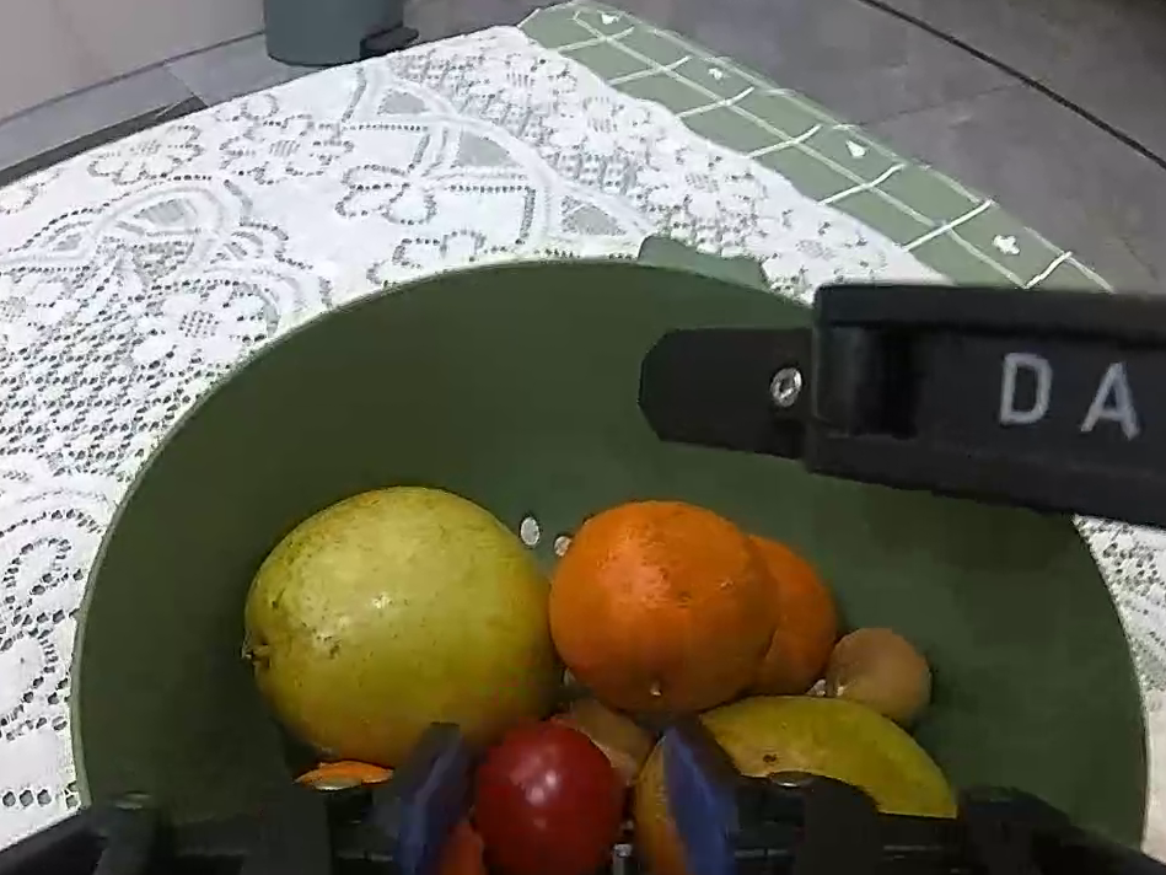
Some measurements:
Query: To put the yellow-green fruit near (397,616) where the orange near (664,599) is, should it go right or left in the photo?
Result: Right.
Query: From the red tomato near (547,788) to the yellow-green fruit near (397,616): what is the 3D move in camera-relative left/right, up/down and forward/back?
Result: Left 29 mm, up 32 mm, forward 6 mm.
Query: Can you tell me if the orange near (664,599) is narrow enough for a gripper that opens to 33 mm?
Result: No.
